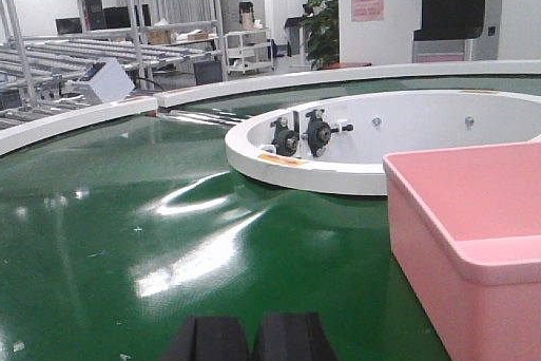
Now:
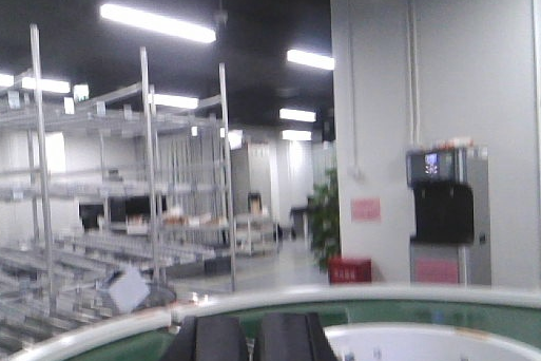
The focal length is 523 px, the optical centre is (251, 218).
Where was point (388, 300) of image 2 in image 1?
[390, 78]
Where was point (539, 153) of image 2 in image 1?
out of view
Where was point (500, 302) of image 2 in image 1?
[510, 71]
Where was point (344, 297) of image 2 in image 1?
[343, 77]
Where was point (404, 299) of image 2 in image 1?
[407, 76]
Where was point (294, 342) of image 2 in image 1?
on the gripper
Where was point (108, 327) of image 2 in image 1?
[89, 109]
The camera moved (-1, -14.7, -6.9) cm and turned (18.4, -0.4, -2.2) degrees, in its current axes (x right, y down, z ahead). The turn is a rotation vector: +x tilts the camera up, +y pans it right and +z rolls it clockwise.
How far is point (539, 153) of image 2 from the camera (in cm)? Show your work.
In image 1: out of view, so can't triangulate
Depth by eye ≈ 332.5 cm
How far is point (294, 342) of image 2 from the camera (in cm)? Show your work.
In image 1: it moves with the camera, so can't triangulate
Depth by eye ≈ 10.5 cm
